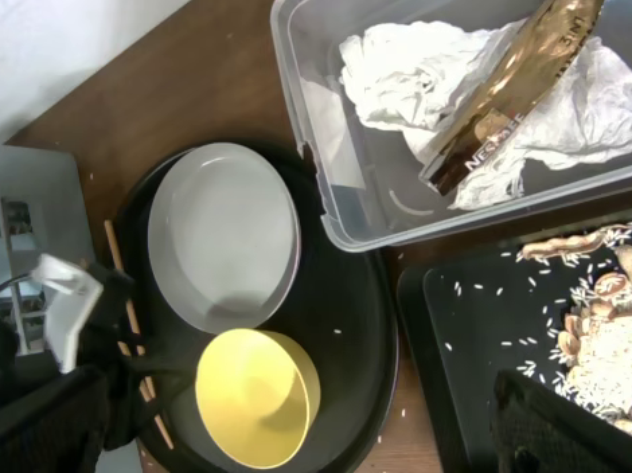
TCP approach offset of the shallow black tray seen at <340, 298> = 252 mm
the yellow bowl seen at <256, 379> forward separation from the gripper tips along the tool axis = 253 mm
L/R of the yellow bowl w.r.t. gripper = left
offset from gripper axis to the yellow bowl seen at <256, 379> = 41 mm to the left, 236 mm down
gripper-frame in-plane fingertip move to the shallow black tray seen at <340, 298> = 37 mm to the right, 142 mm down
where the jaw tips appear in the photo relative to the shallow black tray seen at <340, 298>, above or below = below
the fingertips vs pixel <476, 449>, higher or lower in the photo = higher
